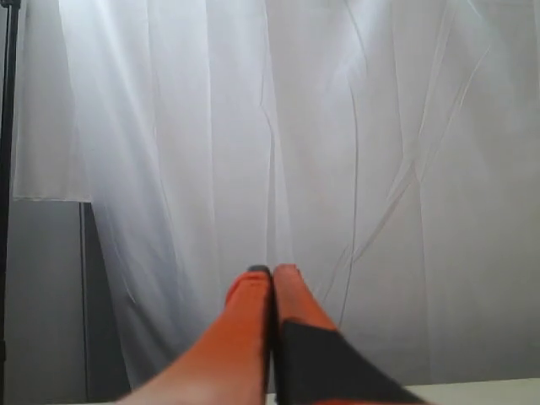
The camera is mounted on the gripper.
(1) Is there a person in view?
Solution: No, nobody is visible.
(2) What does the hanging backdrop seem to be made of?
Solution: Thin fabric
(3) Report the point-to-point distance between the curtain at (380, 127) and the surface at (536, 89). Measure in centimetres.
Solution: 30.8
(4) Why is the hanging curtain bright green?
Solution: It isn't green; it's whitish-grey.
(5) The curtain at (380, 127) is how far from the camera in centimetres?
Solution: 82.1
